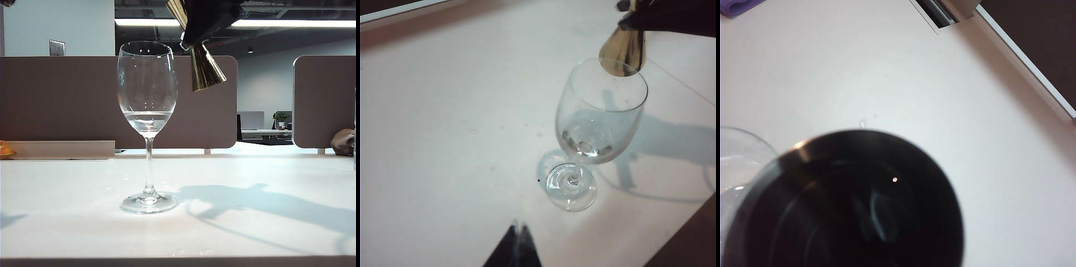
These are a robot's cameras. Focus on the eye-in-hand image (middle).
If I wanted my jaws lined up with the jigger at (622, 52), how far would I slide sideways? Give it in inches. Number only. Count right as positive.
+3.4
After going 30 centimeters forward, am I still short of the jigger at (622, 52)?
No
